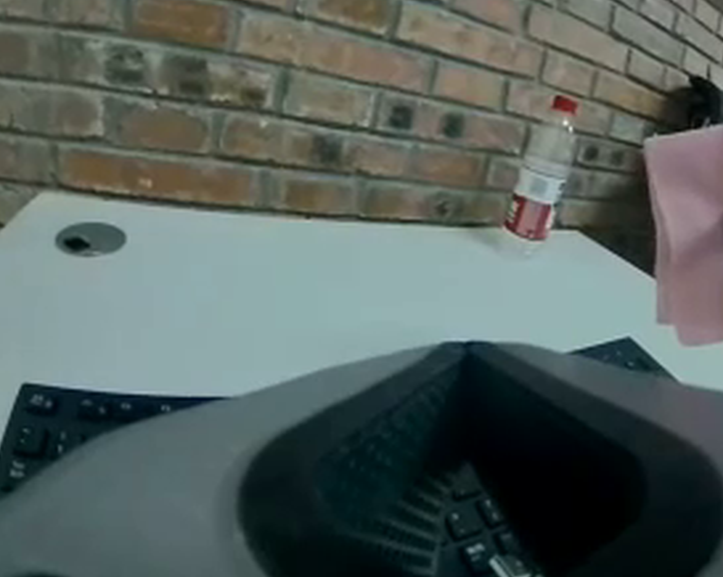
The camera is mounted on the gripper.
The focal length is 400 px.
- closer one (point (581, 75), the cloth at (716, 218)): The cloth at (716, 218)
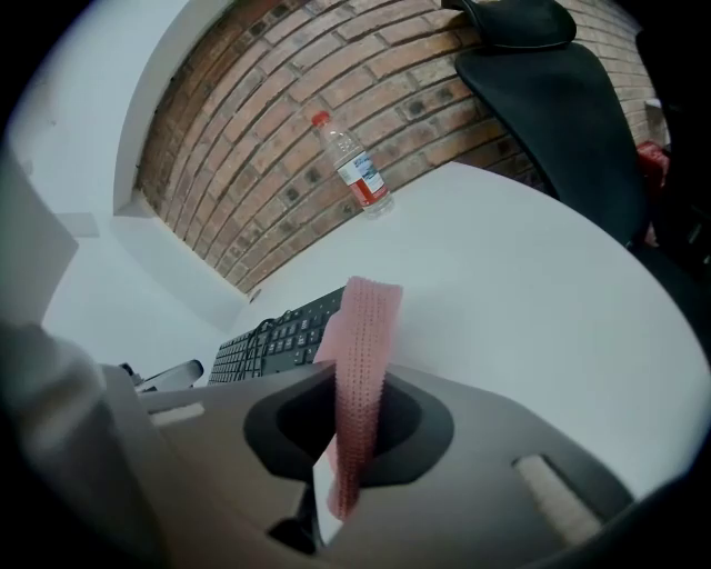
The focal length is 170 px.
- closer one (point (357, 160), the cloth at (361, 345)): The cloth at (361, 345)
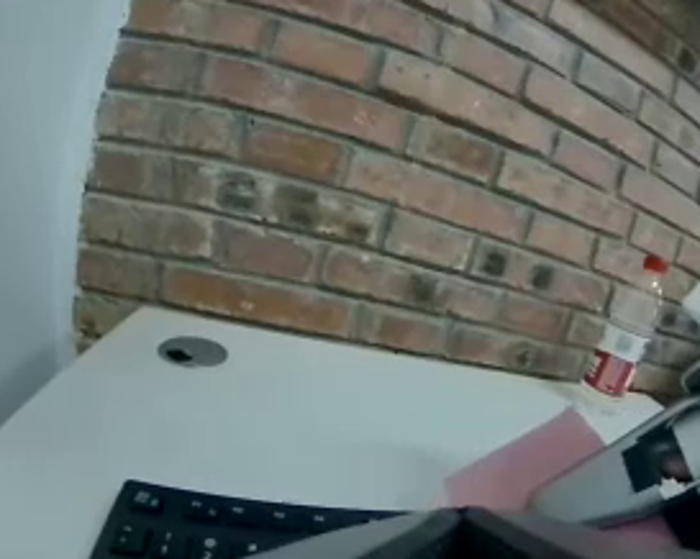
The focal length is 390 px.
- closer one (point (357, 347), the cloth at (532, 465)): The cloth at (532, 465)
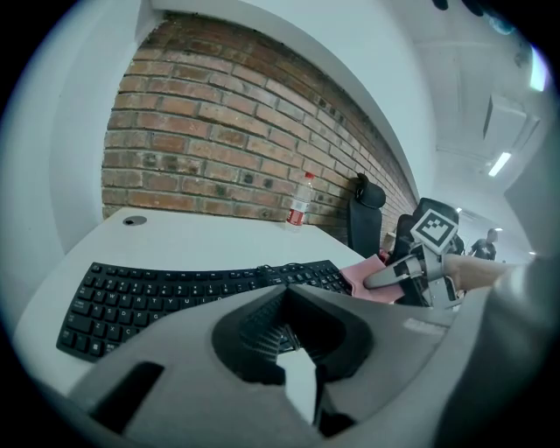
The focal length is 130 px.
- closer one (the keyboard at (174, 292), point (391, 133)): The keyboard at (174, 292)
